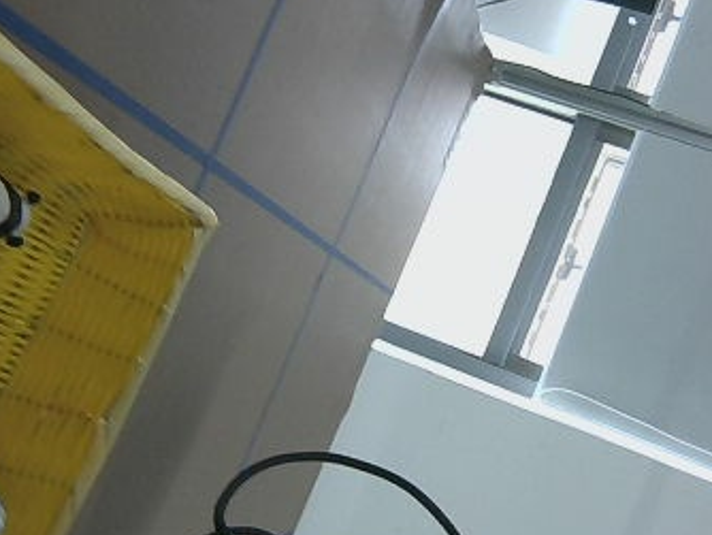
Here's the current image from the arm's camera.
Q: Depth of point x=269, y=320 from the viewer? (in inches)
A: 40.6 in.
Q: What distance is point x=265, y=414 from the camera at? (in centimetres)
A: About 111.1 cm.
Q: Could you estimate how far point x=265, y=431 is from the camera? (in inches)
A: Maybe 44.6 in.
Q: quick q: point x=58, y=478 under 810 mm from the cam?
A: Yes.
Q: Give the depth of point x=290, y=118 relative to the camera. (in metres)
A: Approximately 0.966 m.
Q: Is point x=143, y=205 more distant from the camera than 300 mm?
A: Yes.
